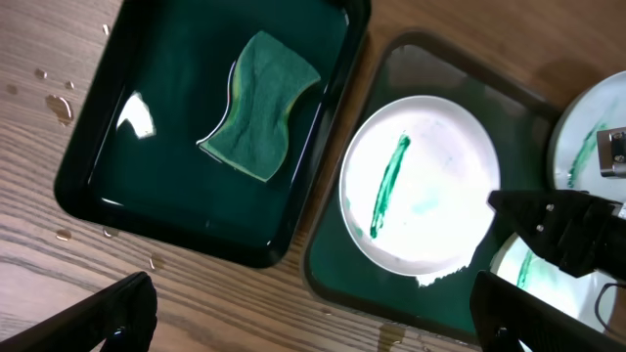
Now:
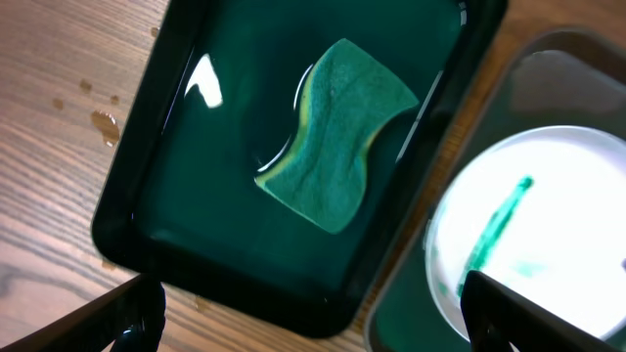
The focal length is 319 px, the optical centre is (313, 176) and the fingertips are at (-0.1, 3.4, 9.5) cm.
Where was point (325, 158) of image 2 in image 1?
[254, 121]
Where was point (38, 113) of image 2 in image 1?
out of view
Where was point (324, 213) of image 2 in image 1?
[257, 163]
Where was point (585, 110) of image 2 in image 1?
[438, 86]
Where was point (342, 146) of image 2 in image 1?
[266, 110]
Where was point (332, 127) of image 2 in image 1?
[257, 97]
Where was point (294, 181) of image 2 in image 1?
[232, 139]
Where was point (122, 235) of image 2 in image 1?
[80, 195]
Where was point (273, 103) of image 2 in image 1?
[209, 86]
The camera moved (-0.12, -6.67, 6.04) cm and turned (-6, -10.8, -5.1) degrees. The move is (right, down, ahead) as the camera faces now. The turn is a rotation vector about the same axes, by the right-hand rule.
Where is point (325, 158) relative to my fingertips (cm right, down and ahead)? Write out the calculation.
Same point in image 1: (254, 121)
Lens distortion: small
Corrected for the turn = (254, 121) rotated by (6, 10.8, 5.1) degrees = (321, 84)
Parallax in y = 84 - 158 = -74 px
Pixels from centre = 84 - 176 = -92 px
Depth = (focal length × move down - pixels from centre × move ahead) / parallax = (319 × (-6.67) - (-92) × 6.04) / (-74) = (-2127.73 - (-555.68)) / (-74) = -1572.05 / (-74) = 21.2 cm
Right of the camera = (x - centre x) × depth / focal length = (325 - 313) × 21.2 / 319 = 0.8 cm
Down from the camera = (y - centre y) × depth / focal length = (158 - 176) × 21.2 / 319 = -1.2 cm
From the fingertips = (right, down, depth) - fingertips = (0.8, -1.2, 21.2) - (-0.1, 3.4, 9.5) = (0.9, -4.6, 11.7) cm
Between the fingers? no
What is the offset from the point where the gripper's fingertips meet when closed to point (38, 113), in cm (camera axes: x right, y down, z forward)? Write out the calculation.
Same point in image 1: out of view, so can't triangulate
Depth ≈ 22.7 cm
Right of the camera ≈ -19.9 cm
Down from the camera ≈ -4.6 cm
From the fingertips = (right, down, depth) - fingertips = (-19.9, -4.6, 22.7) - (-0.1, 3.4, 9.5) = (-19.8, -8.0, 13.2) cm
Between the fingers? no
